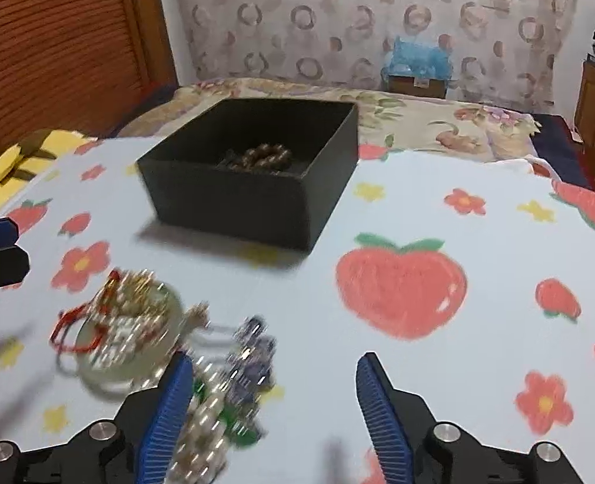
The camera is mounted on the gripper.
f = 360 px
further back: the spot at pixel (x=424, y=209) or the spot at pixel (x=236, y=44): the spot at pixel (x=236, y=44)
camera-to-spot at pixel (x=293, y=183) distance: 198 mm
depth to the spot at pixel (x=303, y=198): 203 mm
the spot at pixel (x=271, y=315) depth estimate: 196 mm
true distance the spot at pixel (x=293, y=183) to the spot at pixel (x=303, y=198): 11 mm
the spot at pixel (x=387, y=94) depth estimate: 1244 mm
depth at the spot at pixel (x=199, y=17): 1909 mm
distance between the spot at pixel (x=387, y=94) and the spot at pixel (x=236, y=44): 1230 mm
